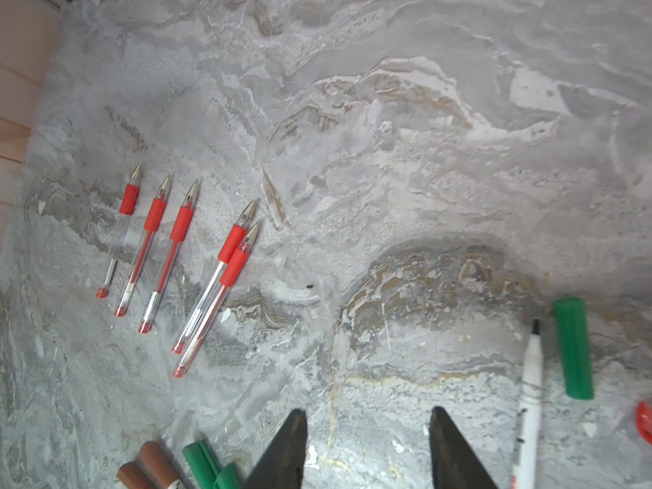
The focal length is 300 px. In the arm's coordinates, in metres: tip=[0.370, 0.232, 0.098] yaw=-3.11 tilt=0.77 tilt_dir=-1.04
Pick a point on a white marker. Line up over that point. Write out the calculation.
White marker: at (522, 485)
Where the gripper would land: (433, 379)
Error right in the picture ≈ 0.042 m
Error up in the picture ≈ -0.041 m
Picture right, in the arm's axes = (cos(yaw), sin(yaw)) = (cos(-3.11), sin(-3.11)) = (-1.000, -0.032)
Picture up, in the arm's axes = (-sin(yaw), cos(yaw)) = (0.032, -1.000)
Move = error right · picture right + error up · picture up = 0.042 · (-1.000, -0.032) + (-0.041) · (0.032, -1.000) = (-0.043, 0.040) m
New position = tip + move = (0.370, 0.232) + (-0.043, 0.040) = (0.327, 0.272) m
Length of the move = √((-0.043)² + 0.040²) = 0.059 m
Already lined up (within 0.02 m)? 0.059 ≥ 0.02, so no
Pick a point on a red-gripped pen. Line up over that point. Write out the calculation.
Red-gripped pen: at (129, 196)
Where the gripper would land: (433, 379)
Error right in the picture ≈ -0.313 m
Error up in the picture ≈ 0.147 m
Picture right, in the arm's axes = (cos(yaw), sin(yaw)) = (cos(-3.11), sin(-3.11)) = (-1.000, -0.032)
Picture up, in the arm's axes = (-sin(yaw), cos(yaw)) = (0.032, -1.000)
Move = error right · picture right + error up · picture up = -0.313 · (-1.000, -0.032) + 0.147 · (0.032, -1.000) = (0.318, -0.137) m
New position = tip + move = (0.370, 0.232) + (0.318, -0.137) = (0.688, 0.095) m
Length of the move = √(0.318² + (-0.137)²) = 0.346 m
Already lined up (within 0.02 m)? 0.346 ≥ 0.02, so no
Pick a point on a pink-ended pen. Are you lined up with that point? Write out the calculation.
Pink-ended pen: at (156, 211)
Where the gripper would land: (433, 379)
Error right in the picture ≈ -0.263 m
Error up in the picture ≈ 0.125 m
Picture right, in the arm's axes = (cos(yaw), sin(yaw)) = (cos(-3.11), sin(-3.11)) = (-1.000, -0.032)
Picture up, in the arm's axes = (-sin(yaw), cos(yaw)) = (0.032, -1.000)
Move = error right · picture right + error up · picture up = -0.263 · (-1.000, -0.032) + 0.125 · (0.032, -1.000) = (0.267, -0.117) m
New position = tip + move = (0.370, 0.232) + (0.267, -0.117) = (0.637, 0.115) m
Length of the move = √(0.267² + (-0.117)²) = 0.292 m
Lined up (within 0.02 m)? 0.292 ≥ 0.02, so no
